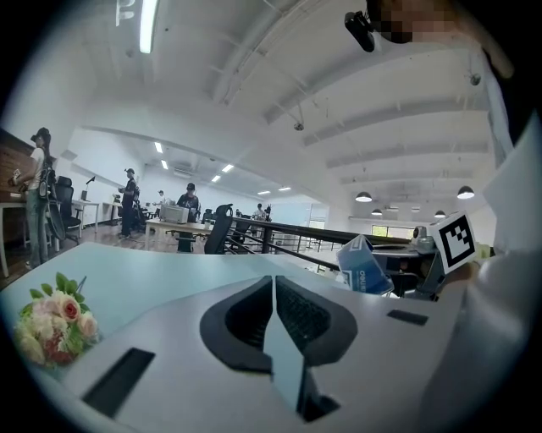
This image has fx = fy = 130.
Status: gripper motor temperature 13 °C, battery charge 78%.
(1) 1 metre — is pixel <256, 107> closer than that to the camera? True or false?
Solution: false
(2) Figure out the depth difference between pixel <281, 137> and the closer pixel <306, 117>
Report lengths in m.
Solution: 0.59 metres
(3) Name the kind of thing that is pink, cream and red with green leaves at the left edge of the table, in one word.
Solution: Flowers
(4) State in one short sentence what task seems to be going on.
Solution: Someone seems to be using a gripper to handle objects on a table, though it isn't holding anything yet.
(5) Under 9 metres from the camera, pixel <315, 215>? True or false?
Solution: true
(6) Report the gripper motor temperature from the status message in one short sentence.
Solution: The gripper motor temperature is 13 °C.
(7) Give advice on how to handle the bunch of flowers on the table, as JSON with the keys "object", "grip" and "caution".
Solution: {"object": "bunch of flowers", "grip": "close gently around the base or stems", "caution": "avoid crushing the petals"}
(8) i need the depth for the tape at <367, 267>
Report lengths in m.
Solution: 0.13 metres
